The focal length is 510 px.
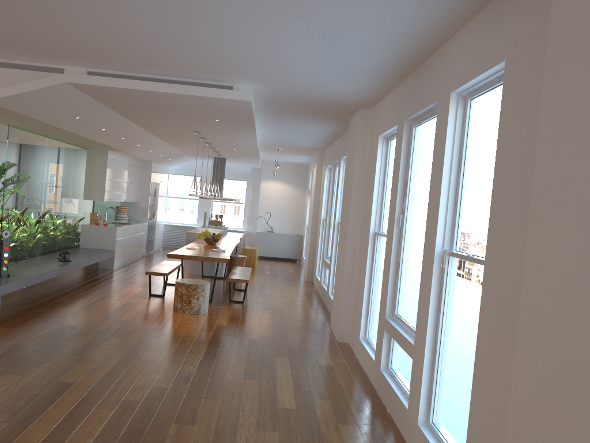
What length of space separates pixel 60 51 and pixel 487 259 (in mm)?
4015

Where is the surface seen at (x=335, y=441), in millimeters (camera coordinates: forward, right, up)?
(3396, 270, -1461)

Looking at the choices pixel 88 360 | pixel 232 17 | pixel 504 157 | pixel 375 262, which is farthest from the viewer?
pixel 375 262

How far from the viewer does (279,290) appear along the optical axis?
9163 mm

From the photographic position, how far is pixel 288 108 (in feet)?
20.4

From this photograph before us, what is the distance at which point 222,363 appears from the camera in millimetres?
4808

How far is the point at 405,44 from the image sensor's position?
3.52m

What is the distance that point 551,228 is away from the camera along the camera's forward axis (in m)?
1.73

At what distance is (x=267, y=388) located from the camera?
4253mm

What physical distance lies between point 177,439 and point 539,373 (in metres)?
2.33

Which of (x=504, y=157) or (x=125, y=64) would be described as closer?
(x=504, y=157)

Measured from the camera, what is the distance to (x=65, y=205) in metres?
8.95

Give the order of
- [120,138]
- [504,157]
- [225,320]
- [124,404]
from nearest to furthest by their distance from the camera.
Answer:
[504,157] < [124,404] < [225,320] < [120,138]

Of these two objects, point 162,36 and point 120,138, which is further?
point 120,138

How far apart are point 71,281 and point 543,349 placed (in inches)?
309

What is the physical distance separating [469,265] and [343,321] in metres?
3.23

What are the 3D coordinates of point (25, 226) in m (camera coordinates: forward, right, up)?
(7.51, -3.96, -0.08)

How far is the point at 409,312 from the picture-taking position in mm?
3935

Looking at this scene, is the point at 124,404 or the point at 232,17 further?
the point at 124,404

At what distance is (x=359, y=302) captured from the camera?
5509 mm

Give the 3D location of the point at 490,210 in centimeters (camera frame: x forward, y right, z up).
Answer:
(251, 96, 5)

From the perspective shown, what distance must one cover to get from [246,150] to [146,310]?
426 centimetres

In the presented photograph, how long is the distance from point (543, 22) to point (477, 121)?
3.05 feet
